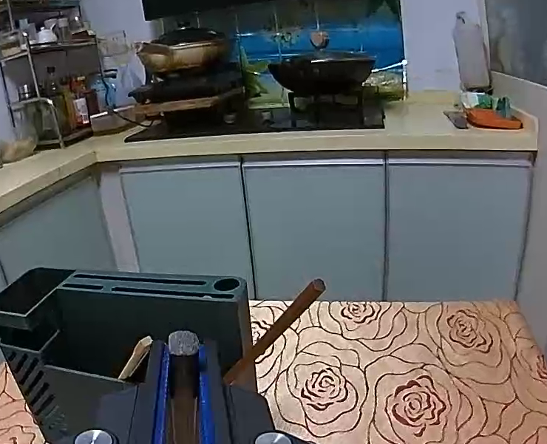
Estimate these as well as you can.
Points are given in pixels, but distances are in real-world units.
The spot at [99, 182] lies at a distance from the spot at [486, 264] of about 3.7 feet.
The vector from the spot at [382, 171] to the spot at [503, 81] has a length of 1.8 feet.
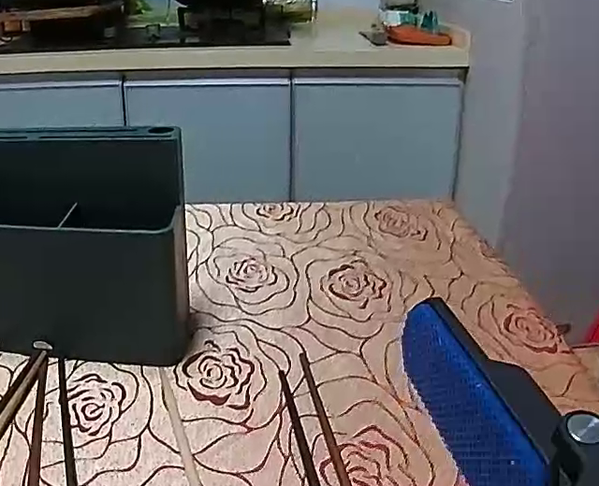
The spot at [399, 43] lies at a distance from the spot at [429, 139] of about 0.7 feet.
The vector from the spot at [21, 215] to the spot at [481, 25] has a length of 3.3 feet.
